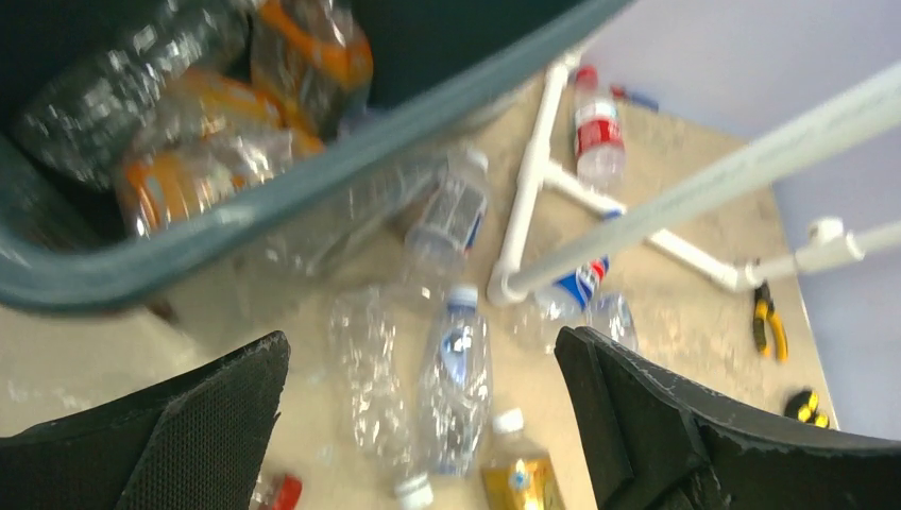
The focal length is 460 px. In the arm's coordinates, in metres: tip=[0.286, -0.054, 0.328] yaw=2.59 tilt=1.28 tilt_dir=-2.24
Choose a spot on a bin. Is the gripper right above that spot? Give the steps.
Bin: at (458, 50)
Spot straight below the gripper: (314, 414)
Gap right in the picture ≈ 0.054 m
Gap up in the picture ≈ 0.258 m
Picture right, in the arm's axes = (cos(yaw), sin(yaw)) = (cos(2.59), sin(2.59)) = (-0.852, 0.524)
Picture up, in the arm's axes = (-sin(yaw), cos(yaw)) = (-0.524, -0.852)
Move = gap right * picture right + gap up * picture up = 0.054 * (-0.852, 0.524) + 0.258 * (-0.524, -0.852) = (-0.181, -0.192) m
Target = tip + move = (0.286, -0.054) + (-0.181, -0.192) = (0.105, -0.246) m
Distance to move = sqrt((-0.181)^2 + (-0.192)^2) = 0.264 m
Lined up (within 0.02 m)? 0.264 >= 0.02, so no
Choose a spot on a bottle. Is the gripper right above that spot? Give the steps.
Bottle: at (517, 470)
Spot straight below the gripper: (314, 414)
Gap right in the picture ≈ 0.176 m
Gap up in the picture ≈ -0.046 m
Picture right, in the arm's axes = (cos(yaw), sin(yaw)) = (cos(2.59), sin(2.59)) = (-0.852, 0.524)
Picture up, in the arm's axes = (-sin(yaw), cos(yaw)) = (-0.524, -0.852)
Move = gap right * picture right + gap up * picture up = 0.176 * (-0.852, 0.524) + (-0.046) * (-0.524, -0.852) = (-0.126, 0.131) m
Target = tip + move = (0.286, -0.054) + (-0.126, 0.131) = (0.160, 0.077) m
Distance to move = sqrt((-0.126)^2 + 0.131^2) = 0.182 m
Lined up (within 0.02 m)? 0.182 >= 0.02, so no
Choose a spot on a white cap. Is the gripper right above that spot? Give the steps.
White cap: at (508, 422)
Spot straight below the gripper: (314, 414)
Gap right in the picture ≈ 0.174 m
Gap up in the picture ≈ -0.004 m
Picture right, in the arm's axes = (cos(yaw), sin(yaw)) = (cos(2.59), sin(2.59)) = (-0.852, 0.524)
Picture up, in the arm's axes = (-sin(yaw), cos(yaw)) = (-0.524, -0.852)
Move = gap right * picture right + gap up * picture up = 0.174 * (-0.852, 0.524) + (-0.004) * (-0.524, -0.852) = (-0.146, 0.095) m
Target = tip + move = (0.286, -0.054) + (-0.146, 0.095) = (0.140, 0.041) m
Distance to move = sqrt((-0.146)^2 + 0.095^2) = 0.174 m
Lined up (within 0.02 m)? 0.174 >= 0.02, so no
